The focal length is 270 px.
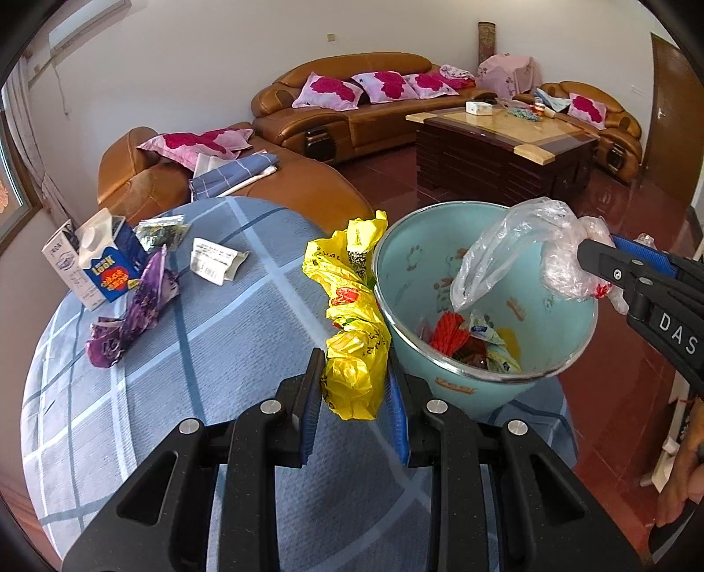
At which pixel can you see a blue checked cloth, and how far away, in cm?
[219,373], 17.5 cm

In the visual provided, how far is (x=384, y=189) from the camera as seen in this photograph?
1541 mm

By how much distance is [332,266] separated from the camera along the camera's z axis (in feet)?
0.440

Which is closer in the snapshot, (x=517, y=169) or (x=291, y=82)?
(x=517, y=169)

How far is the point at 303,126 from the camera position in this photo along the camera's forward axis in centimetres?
148.6

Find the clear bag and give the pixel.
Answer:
(515,247)

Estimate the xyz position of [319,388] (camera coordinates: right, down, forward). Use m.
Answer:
(-0.012, 0.037, 0.096)

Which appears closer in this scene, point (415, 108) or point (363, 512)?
point (363, 512)

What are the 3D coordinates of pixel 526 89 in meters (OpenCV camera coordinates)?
(2.266, -2.602, 2.236)

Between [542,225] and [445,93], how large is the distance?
2.618 meters

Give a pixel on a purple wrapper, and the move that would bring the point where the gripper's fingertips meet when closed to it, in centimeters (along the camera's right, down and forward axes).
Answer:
(136, 308), offset (-21.6, -1.5, 7.7)

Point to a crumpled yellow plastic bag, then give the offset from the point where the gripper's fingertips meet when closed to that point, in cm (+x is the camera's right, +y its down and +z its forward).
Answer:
[352, 317], offset (0.0, -2.3, -1.1)

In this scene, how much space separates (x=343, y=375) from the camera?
99 millimetres

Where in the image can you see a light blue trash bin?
(567, 347)

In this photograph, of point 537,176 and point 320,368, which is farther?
point 537,176

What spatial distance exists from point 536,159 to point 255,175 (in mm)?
1089

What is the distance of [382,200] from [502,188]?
2.186 feet

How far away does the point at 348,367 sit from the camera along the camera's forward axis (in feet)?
0.326

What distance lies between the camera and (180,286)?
0.255 m

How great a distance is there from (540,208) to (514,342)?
10.30 inches

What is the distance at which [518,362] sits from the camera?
0.304m

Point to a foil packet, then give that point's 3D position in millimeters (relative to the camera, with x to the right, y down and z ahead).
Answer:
[160, 231], at (-282, -85, 320)

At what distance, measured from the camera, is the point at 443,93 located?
191.1 centimetres
